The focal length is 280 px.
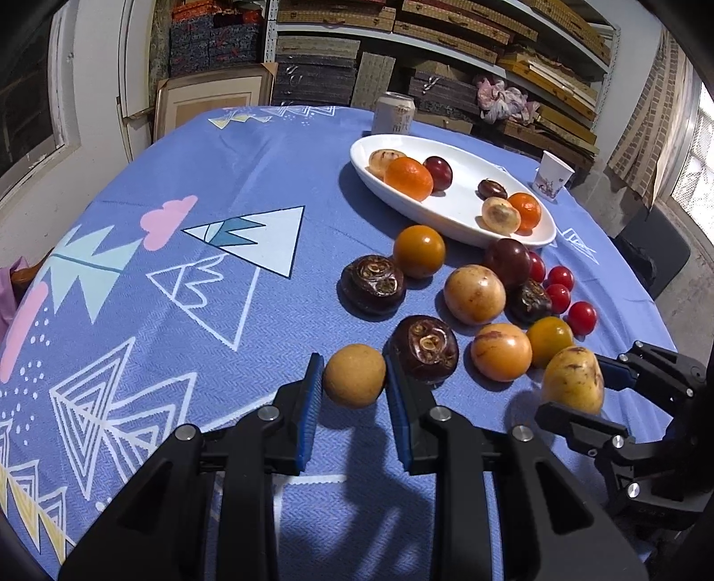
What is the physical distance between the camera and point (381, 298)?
16.2 cm

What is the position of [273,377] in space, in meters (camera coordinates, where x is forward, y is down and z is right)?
(0.137, 0.044, -0.042)

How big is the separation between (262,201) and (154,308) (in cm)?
14.3

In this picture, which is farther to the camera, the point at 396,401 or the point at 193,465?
the point at 396,401

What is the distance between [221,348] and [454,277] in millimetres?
151

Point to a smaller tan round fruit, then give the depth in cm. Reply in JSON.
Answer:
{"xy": [354, 376], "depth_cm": 10.6}

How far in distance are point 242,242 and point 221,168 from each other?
0.511 ft

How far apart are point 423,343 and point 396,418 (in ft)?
0.196

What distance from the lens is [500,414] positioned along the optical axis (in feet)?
0.449

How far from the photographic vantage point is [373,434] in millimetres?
124

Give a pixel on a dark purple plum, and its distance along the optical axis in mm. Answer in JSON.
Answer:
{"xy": [508, 262], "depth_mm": 175}

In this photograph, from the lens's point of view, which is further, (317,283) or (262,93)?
(262,93)

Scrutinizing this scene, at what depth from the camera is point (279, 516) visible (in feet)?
0.296

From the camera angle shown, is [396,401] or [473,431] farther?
[396,401]

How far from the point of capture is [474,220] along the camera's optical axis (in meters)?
0.263

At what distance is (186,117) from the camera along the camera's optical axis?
96.5 cm

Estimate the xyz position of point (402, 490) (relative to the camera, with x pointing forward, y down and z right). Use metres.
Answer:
(0.106, 0.094, 0.024)

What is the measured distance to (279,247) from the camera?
0.203m

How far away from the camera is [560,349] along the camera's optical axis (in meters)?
0.145
